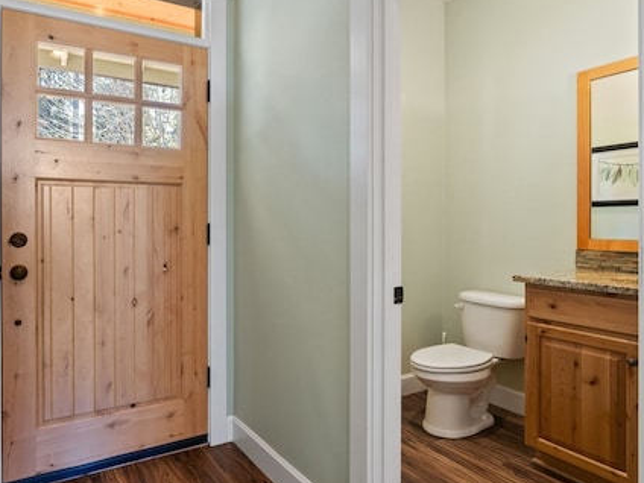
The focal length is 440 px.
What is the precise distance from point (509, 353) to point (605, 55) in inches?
66.7

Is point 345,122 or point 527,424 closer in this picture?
point 345,122

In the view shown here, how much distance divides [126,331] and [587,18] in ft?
9.60

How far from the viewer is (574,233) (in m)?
2.61

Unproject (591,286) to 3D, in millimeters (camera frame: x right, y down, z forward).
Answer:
(1106, 184, 1983)

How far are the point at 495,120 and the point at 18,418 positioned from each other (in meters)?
3.12

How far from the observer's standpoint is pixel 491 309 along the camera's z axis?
277 cm

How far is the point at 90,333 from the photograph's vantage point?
197 centimetres

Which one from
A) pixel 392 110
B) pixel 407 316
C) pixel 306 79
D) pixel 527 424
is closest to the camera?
pixel 392 110

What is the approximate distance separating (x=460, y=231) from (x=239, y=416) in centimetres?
192

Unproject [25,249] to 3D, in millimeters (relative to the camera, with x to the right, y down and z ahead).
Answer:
(-1313, 37, 1806)

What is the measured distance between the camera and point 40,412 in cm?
186

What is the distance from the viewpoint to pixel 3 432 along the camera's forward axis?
5.81ft

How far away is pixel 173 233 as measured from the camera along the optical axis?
2198 mm

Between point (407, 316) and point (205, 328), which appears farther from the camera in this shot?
point (407, 316)

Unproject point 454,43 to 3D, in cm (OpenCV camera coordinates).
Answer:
(92, -140, 321)

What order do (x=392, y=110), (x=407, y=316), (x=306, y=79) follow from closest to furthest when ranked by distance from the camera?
(x=392, y=110)
(x=306, y=79)
(x=407, y=316)

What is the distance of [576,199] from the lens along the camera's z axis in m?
2.61

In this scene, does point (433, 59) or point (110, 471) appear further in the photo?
point (433, 59)

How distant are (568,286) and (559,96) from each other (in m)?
1.23

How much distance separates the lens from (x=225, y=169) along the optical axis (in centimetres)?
234

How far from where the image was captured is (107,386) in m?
2.02

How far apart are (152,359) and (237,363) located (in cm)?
45
